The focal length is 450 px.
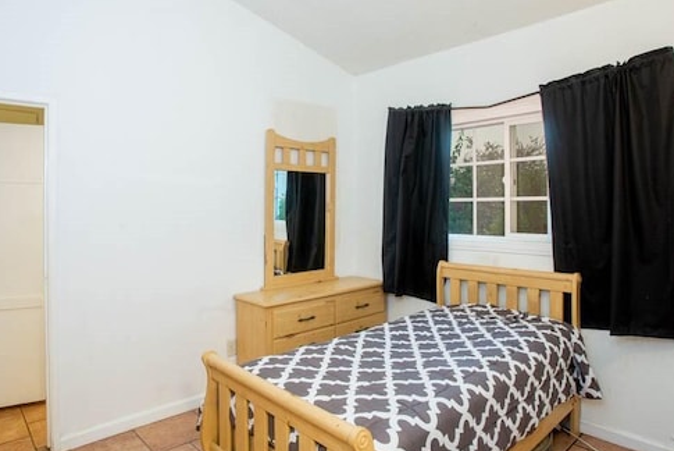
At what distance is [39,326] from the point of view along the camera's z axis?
3.10 metres

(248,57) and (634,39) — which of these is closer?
(634,39)

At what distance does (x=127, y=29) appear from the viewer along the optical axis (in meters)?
2.59

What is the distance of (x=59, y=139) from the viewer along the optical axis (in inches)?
94.3

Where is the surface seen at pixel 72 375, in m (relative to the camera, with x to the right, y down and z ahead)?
(-1.46, 0.82, 2.50)

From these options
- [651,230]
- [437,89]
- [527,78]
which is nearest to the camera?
[651,230]

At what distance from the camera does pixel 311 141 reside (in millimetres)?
3573

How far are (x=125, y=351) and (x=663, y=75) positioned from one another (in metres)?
3.29

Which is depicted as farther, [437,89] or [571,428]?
[437,89]

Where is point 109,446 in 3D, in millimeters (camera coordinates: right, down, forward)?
(-1264, 1219, 2532)

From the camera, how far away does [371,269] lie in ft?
12.5

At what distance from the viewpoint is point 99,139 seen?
99.4 inches

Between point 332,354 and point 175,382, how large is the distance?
131cm

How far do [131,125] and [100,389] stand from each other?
1.53 meters

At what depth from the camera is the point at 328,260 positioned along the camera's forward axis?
3.74 m

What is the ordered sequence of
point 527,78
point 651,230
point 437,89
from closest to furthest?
point 651,230
point 527,78
point 437,89

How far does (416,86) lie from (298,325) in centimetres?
200

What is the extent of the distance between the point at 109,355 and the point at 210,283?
28.5 inches

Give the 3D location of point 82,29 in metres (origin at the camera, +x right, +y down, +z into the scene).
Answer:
(-1.42, -1.09, 2.44)

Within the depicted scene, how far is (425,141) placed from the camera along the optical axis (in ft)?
10.7

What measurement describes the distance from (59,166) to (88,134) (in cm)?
24

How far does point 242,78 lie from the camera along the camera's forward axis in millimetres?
3131

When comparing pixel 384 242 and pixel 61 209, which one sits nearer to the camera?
pixel 61 209
